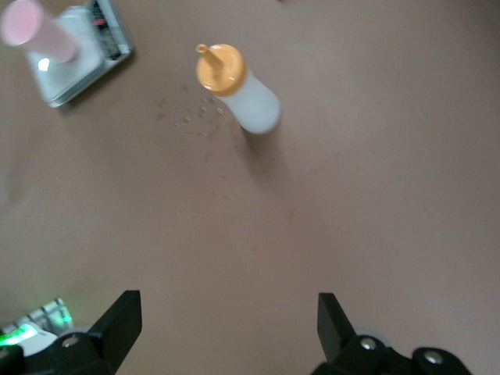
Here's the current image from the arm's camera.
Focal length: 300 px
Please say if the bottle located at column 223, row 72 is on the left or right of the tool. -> left
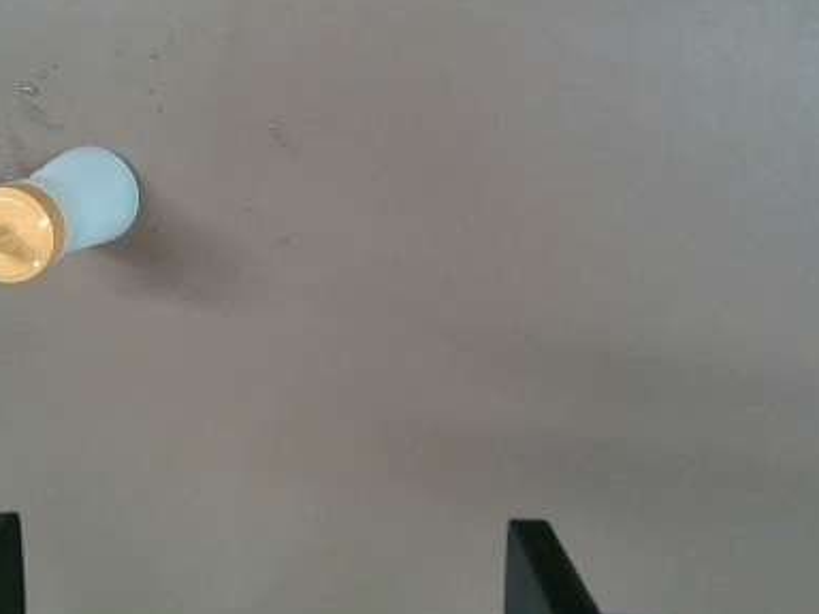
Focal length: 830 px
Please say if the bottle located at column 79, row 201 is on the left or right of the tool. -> left
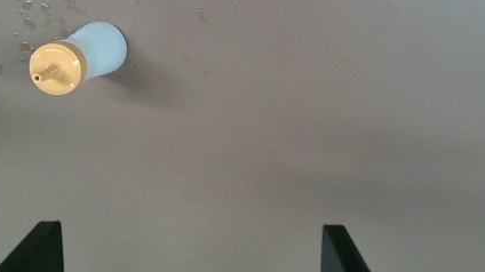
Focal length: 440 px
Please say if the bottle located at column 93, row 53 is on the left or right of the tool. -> left
